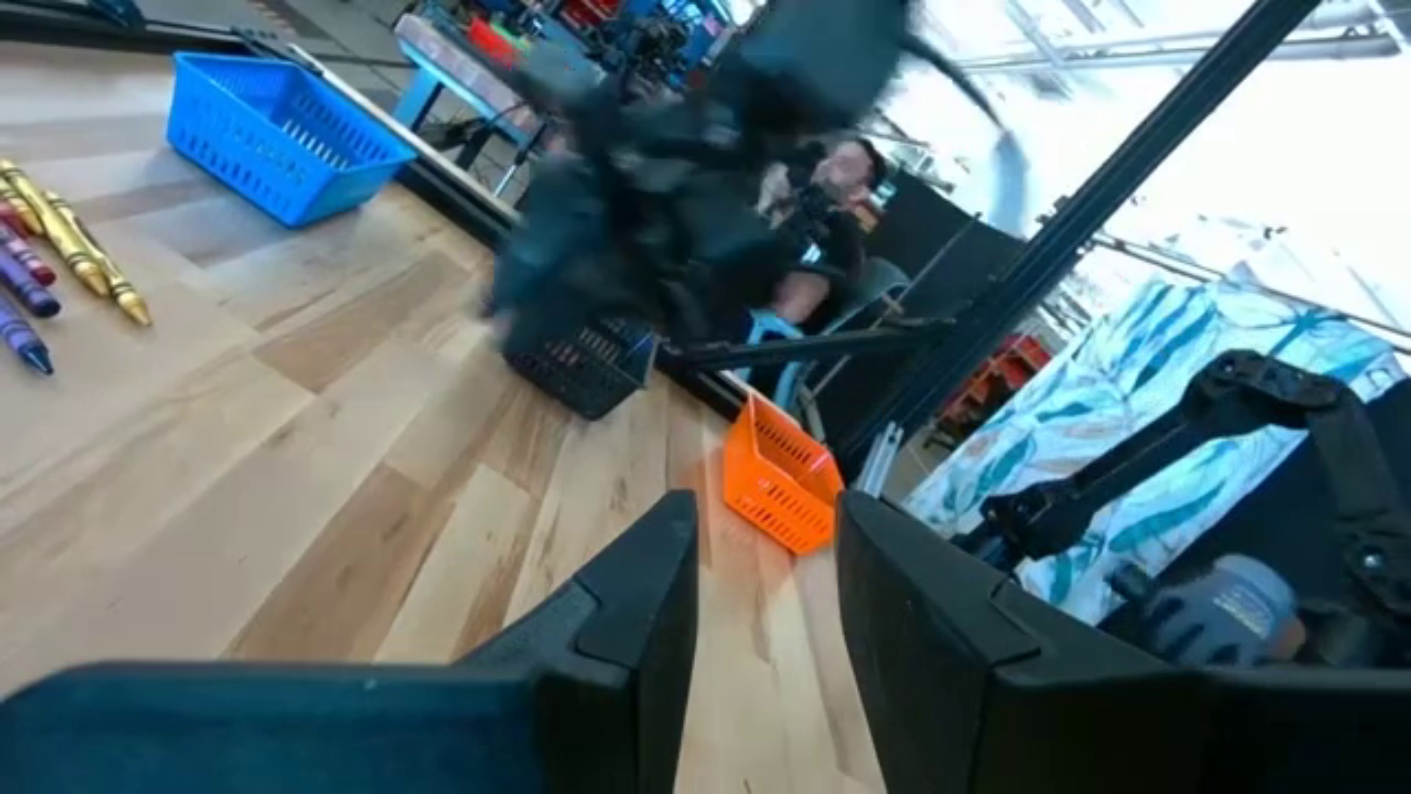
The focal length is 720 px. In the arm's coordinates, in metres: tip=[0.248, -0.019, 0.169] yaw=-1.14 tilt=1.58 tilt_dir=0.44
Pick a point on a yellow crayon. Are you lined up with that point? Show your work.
Yellow crayon: at (128, 301)
Spot straight below the gripper: below the image
Offset right in the image ≈ -0.214 m
Offset up in the image ≈ 0.224 m
Image right, in the arm's axes = (cos(yaw), sin(yaw)) = (cos(-1.14), sin(-1.14)) = (0.418, -0.909)
Image up, in the arm's axes = (-sin(yaw), cos(yaw)) = (0.909, 0.418)
Move = offset right × image right + offset up × image up = -0.214 × (0.418, -0.909) + 0.224 × (0.909, 0.418) = (0.114, 0.288) m
New position = tip + move = (0.248, -0.019) + (0.114, 0.288) = (0.362, 0.269) m
Distance to move = √(0.114² + 0.288²) = 0.310 m
Lined up (within 0.02 m)? 0.310 ≥ 0.02, so no
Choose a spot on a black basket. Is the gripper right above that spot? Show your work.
Black basket: at (585, 367)
Spot straight below the gripper: below the image
Offset right in the image ≈ -0.024 m
Offset up in the image ≈ 0.416 m
Image right, in the arm's axes = (cos(yaw), sin(yaw)) = (cos(-1.14), sin(-1.14)) = (0.418, -0.909)
Image up, in the arm's axes = (-sin(yaw), cos(yaw)) = (0.909, 0.418)
Move = offset right × image right + offset up × image up = -0.024 × (0.418, -0.909) + 0.416 × (0.909, 0.418) = (0.368, 0.196) m
New position = tip + move = (0.248, -0.019) + (0.368, 0.196) = (0.616, 0.177) m
Distance to move = √(0.368² + 0.196²) = 0.417 m
Lined up (within 0.02 m)? 0.417 ≥ 0.02, so no
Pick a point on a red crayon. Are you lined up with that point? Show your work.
Red crayon: at (12, 243)
Spot straight below the gripper: below the image
Offset right in the image ≈ -0.257 m
Offset up in the image ≈ 0.212 m
Image right, in the arm's axes = (cos(yaw), sin(yaw)) = (cos(-1.14), sin(-1.14)) = (0.418, -0.909)
Image up, in the arm's axes = (-sin(yaw), cos(yaw)) = (0.909, 0.418)
Move = offset right × image right + offset up × image up = -0.257 × (0.418, -0.909) + 0.212 × (0.909, 0.418) = (0.085, 0.322) m
New position = tip + move = (0.248, -0.019) + (0.085, 0.322) = (0.333, 0.303) m
Distance to move = √(0.085² + 0.322²) = 0.333 m
Lined up (within 0.02 m)? 0.333 ≥ 0.02, so no
